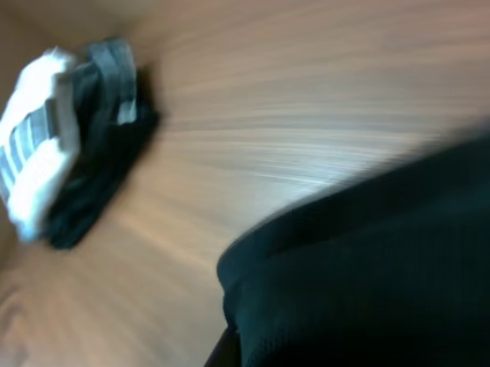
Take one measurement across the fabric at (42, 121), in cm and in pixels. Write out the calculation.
True span ≈ 24.2 cm
Edges: (5, 203), (72, 55)
Apparent span = √((72 − 5)² + (203 − 55)²) = 162 px
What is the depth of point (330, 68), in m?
0.318
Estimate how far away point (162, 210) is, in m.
0.418
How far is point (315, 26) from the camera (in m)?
0.354
